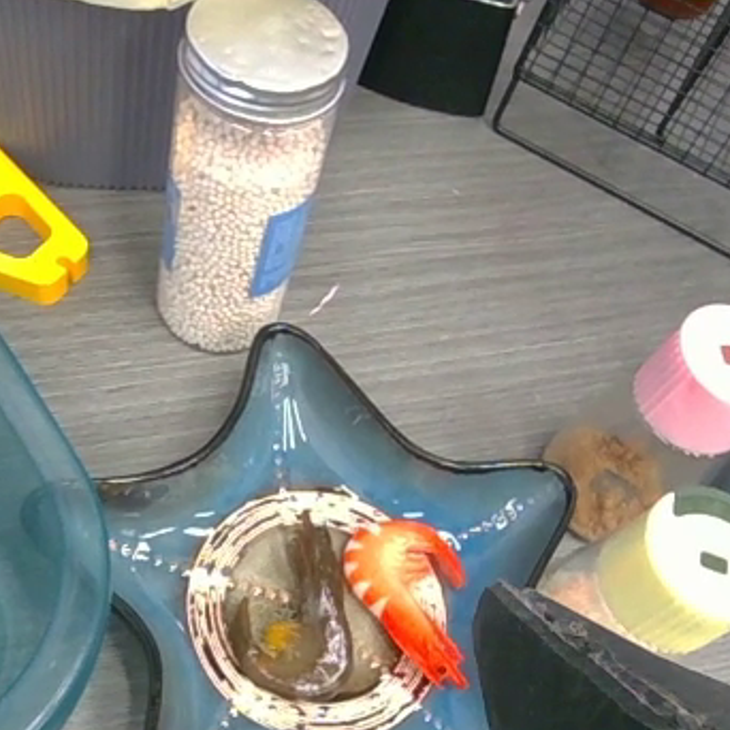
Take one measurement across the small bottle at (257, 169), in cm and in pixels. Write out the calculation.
Physical span ≈ 5.5 cm
Edges: (171, 161), (318, 175)
Span in pixels = sqrt((318 - 171)^2 + (175 - 161)^2) = 148 px
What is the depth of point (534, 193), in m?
0.51
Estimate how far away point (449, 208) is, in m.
0.50
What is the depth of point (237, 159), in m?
0.33
